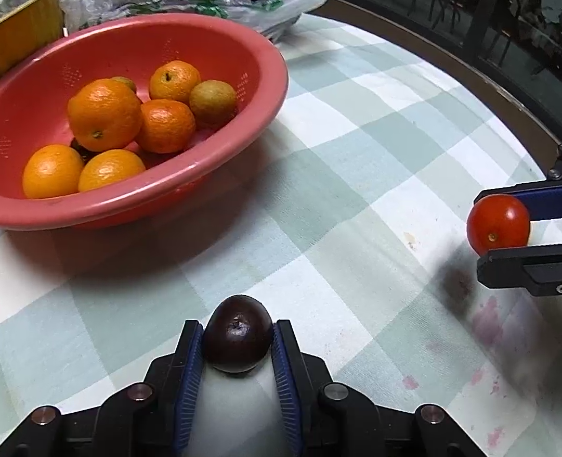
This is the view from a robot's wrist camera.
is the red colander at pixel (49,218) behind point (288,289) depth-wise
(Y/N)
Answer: N
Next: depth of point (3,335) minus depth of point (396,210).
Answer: -76 millimetres
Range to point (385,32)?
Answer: 1648 millimetres
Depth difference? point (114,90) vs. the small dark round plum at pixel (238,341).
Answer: 28 millimetres
